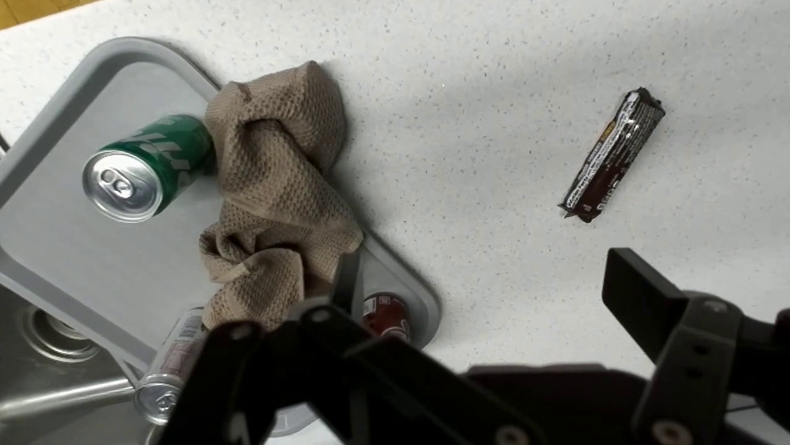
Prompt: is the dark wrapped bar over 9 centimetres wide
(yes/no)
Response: No

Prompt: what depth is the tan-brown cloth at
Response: 35.6 centimetres

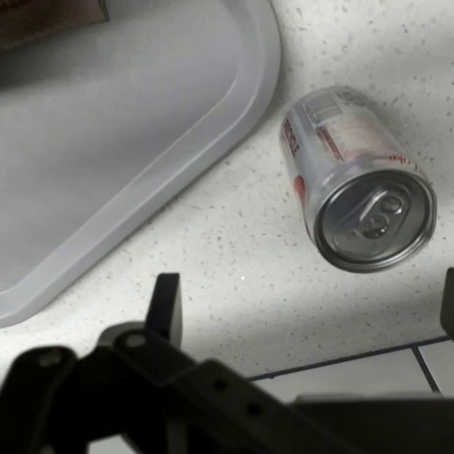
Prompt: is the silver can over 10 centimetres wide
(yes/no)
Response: No

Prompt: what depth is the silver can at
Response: 20.1 centimetres

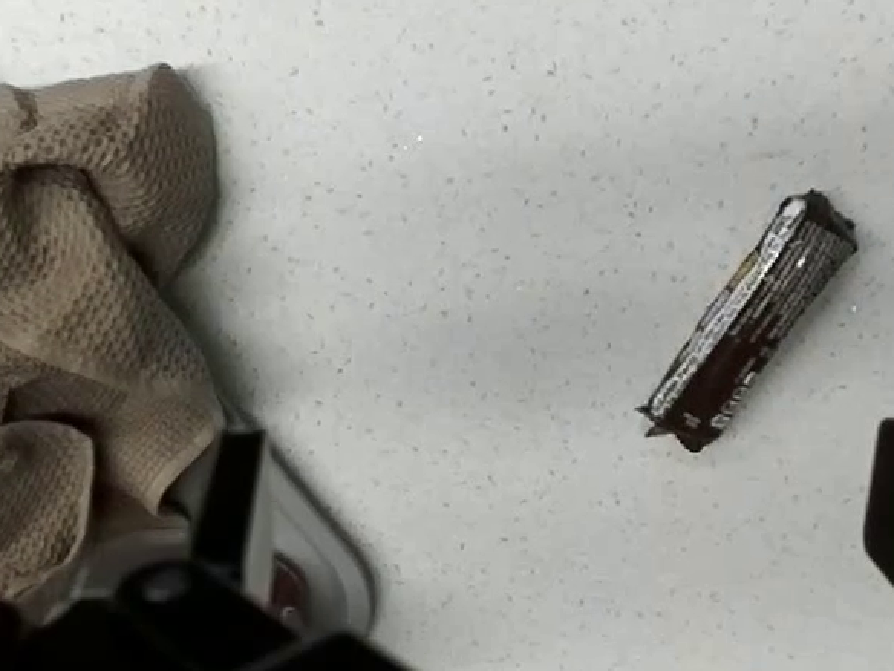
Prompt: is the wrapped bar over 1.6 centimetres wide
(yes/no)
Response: Yes

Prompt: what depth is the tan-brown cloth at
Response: 45.2 centimetres

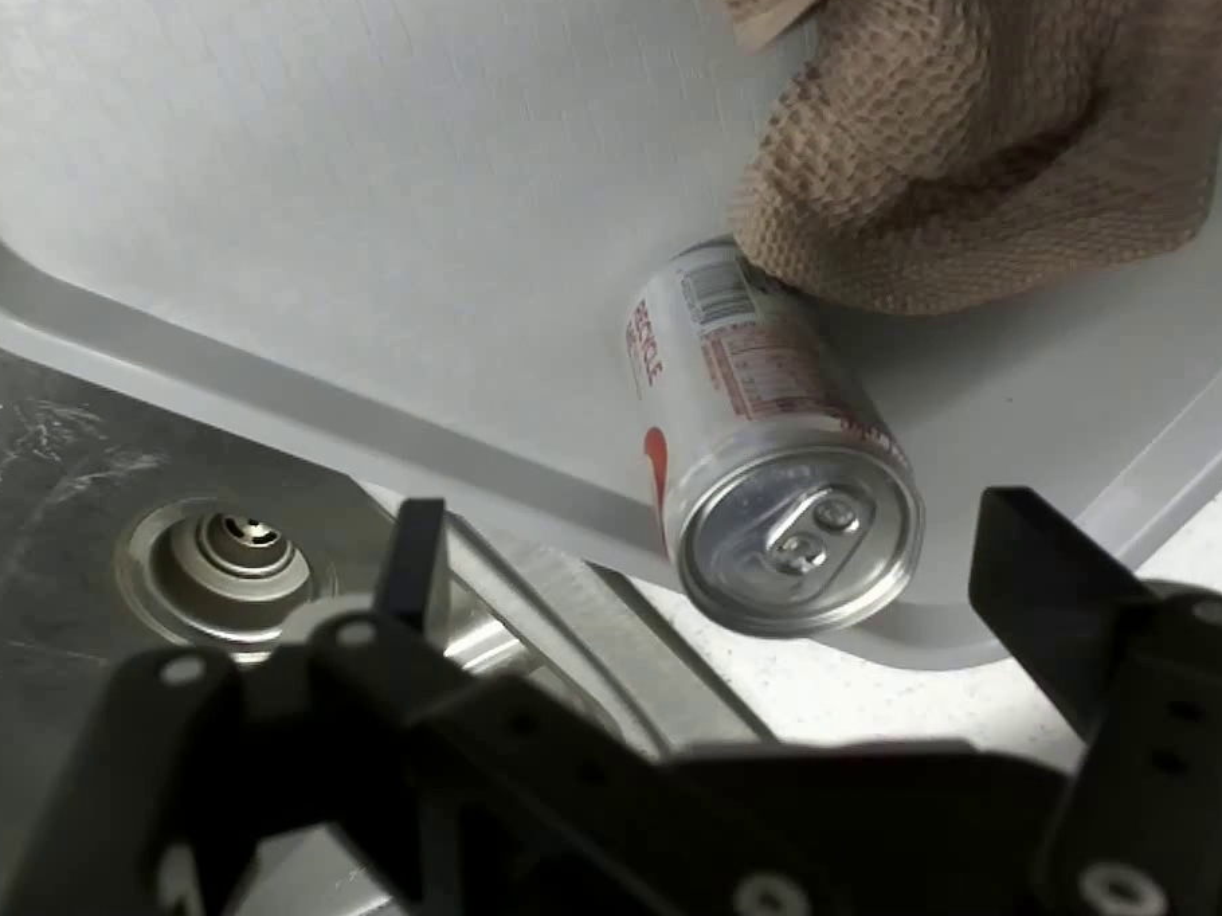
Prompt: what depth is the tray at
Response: 27.2 centimetres

